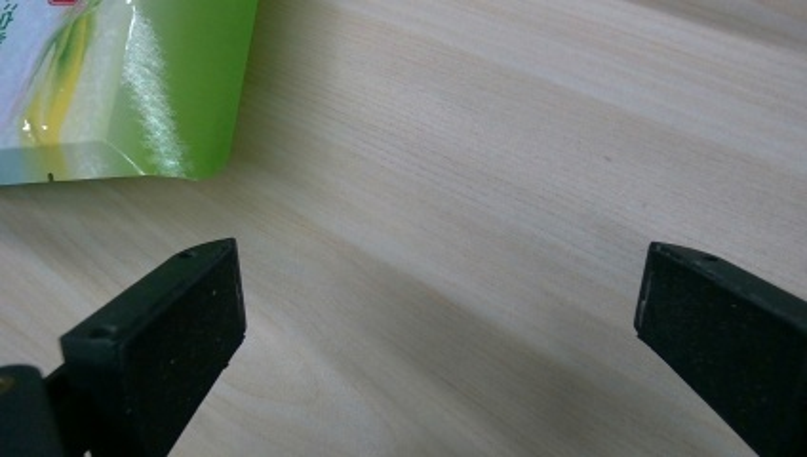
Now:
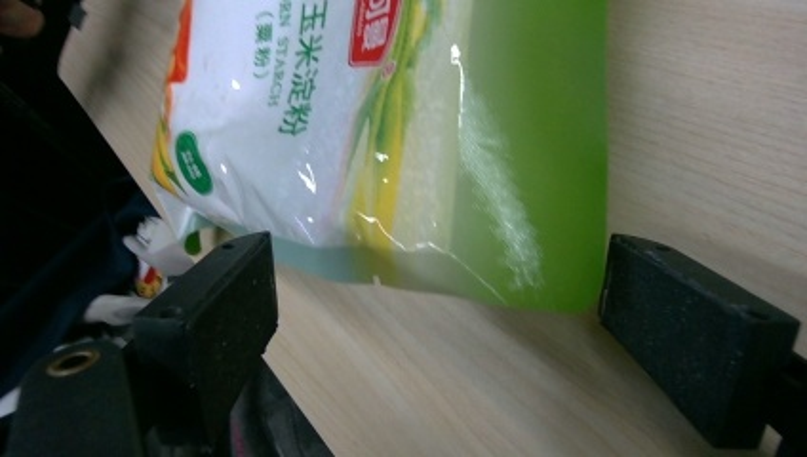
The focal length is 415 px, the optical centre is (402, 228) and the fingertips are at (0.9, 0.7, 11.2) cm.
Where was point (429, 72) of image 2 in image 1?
[108, 9]
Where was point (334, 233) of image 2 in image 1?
[6, 136]
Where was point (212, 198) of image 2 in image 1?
out of view
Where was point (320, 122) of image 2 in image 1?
[13, 49]
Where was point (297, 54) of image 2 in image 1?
out of view
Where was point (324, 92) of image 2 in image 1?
[22, 24]
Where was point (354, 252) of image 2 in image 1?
[28, 152]
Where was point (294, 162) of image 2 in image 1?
out of view
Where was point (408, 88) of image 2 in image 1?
[91, 20]
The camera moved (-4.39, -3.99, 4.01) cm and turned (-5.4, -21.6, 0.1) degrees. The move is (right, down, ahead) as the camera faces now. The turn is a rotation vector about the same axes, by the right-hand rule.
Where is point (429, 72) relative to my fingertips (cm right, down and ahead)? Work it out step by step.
In image 1: (108, 9)
Lens distortion: small
Corrected for the turn = (108, 9) rotated by (5.4, 21.6, -0.1) degrees = (292, -1)
Shift in x = 292 - 429 = -137 px
Pixels from centre = 292 - 402 = -110 px
Depth = (focal length · move right - pixels from centre · move ahead) / shift = (415 · (-4.39) - (-110) · 4.01) / (-137) = (-1821.85 - (-441.1)) / (-137) = -1380.75 / (-137) = 10.1 cm
Right of the camera = (x - centre x) · depth / focal length = (429 - 402) · 10.1 / 415 = 0.7 cm
Down from the camera = (y - centre y) · depth / focal length = (72 - 228) · 10.1 / 415 = -3.8 cm
Offset = (right, down, depth) - fingertips = (0.7, -3.8, 10.1) - (0.9, 0.7, 11.2) = (-0.2, -4.5, -1.1) cm
Between the fingers? no
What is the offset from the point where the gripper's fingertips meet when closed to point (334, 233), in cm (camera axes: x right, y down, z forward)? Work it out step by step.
In image 1: (6, 136)
Lens distortion: small
Corrected for the turn = (6, 136) rotated by (5.4, 21.6, -0.1) degrees = (229, 120)
Shift in y = 120 - 233 = -113 px
Pixels from centre = 120 - 228 = -108 px
Depth = (focal length · move down - pixels from centre · move ahead) / shift = (415 · (-3.99) - (-108) · 4.01) / (-113) = (-1655.85 - (-433.08)) / (-113) = -1222.77 / (-113) = 10.8 cm
Right of the camera = (x - centre x) · depth / focal length = (334 - 402) · 10.8 / 415 = -1.8 cm
Down from the camera = (y - centre y) · depth / focal length = (233 - 228) · 10.8 / 415 = 0.1 cm
Offset = (right, down, depth) - fingertips = (-1.8, 0.1, 10.8) - (0.9, 0.7, 11.2) = (-2.7, -0.6, -0.4) cm
Between the fingers? maybe
